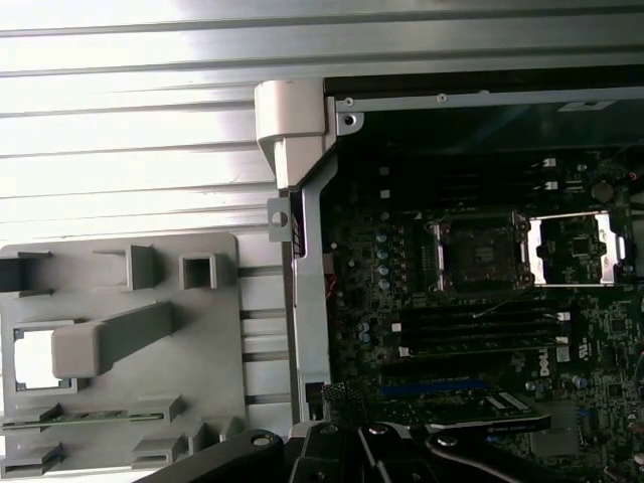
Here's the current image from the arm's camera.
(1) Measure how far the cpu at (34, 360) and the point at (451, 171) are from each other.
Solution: Around 40.6 cm.
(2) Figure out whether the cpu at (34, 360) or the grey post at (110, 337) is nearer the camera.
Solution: The grey post, I think.
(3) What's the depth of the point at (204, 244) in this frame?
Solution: Looks like 37.1 cm.
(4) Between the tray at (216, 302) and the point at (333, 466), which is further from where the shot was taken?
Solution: The more distant is the tray at (216, 302).
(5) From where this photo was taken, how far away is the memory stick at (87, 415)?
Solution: Estimated at 35.4 cm.
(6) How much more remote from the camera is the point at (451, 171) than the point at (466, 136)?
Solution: The point at (451, 171) is farther by 5.0 cm.
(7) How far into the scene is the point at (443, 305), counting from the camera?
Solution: It's about 35.6 cm away.
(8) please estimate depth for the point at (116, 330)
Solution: The point at (116, 330) sits about 25.5 cm away.
